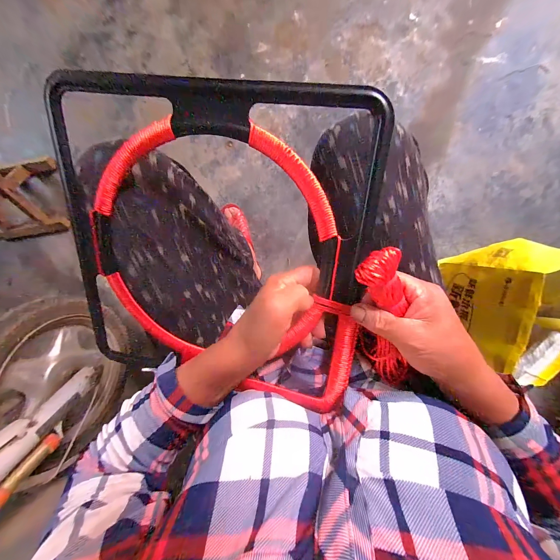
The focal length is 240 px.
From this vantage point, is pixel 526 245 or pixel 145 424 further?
pixel 526 245

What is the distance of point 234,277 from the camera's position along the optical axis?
1.173 ft

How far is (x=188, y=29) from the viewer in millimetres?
683

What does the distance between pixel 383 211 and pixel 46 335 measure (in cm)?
78.4

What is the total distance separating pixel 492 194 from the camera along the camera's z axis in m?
0.641

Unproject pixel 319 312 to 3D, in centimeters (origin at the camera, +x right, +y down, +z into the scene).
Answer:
(4.4, 3.6, 26.3)

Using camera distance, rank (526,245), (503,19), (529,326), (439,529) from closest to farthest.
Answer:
(439,529) < (529,326) < (526,245) < (503,19)

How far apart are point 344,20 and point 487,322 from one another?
0.800 m

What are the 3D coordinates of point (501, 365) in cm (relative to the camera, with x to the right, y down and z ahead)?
(42.4, 16.4, 45.8)

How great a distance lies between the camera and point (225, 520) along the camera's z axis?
0.169 m

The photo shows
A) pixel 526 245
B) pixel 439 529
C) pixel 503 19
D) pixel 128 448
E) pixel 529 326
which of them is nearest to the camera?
pixel 439 529

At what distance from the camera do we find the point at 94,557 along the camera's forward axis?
0.175 m

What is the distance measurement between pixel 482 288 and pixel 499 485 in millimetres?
440

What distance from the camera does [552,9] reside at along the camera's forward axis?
0.564 m

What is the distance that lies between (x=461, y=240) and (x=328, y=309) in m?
0.622

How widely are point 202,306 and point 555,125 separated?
918 millimetres

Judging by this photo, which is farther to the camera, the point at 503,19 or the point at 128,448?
the point at 503,19

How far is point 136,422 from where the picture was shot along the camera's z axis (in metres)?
0.254

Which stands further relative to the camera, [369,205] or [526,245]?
[526,245]

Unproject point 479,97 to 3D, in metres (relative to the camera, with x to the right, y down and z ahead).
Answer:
(0.496, -0.454, 0.595)

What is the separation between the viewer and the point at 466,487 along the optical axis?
0.176 m

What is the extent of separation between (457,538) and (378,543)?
0.051 metres

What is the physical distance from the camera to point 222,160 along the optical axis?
0.694 meters
